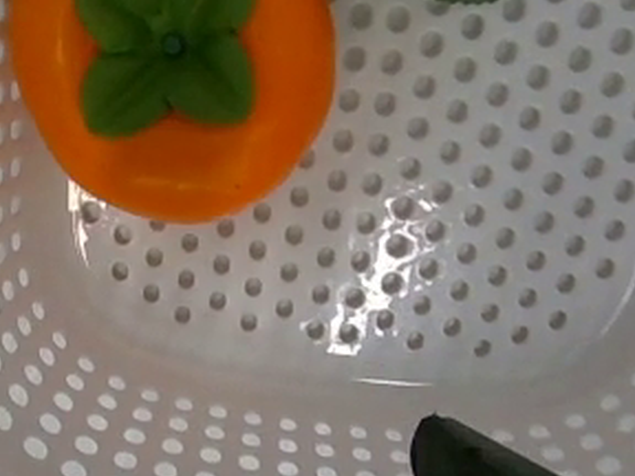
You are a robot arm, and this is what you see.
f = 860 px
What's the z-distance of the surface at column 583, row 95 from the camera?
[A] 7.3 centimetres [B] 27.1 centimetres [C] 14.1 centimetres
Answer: B
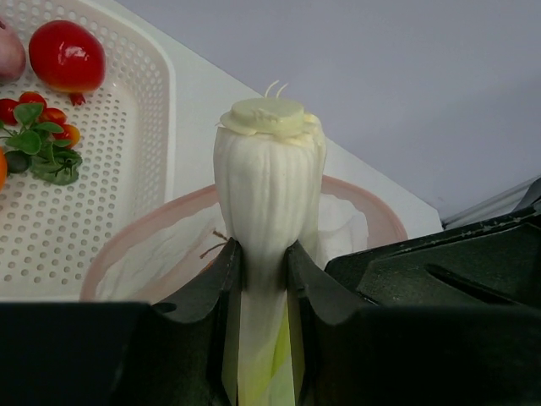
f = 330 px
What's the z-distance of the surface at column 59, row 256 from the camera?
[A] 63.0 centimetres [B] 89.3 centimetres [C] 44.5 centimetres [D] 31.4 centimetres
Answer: D
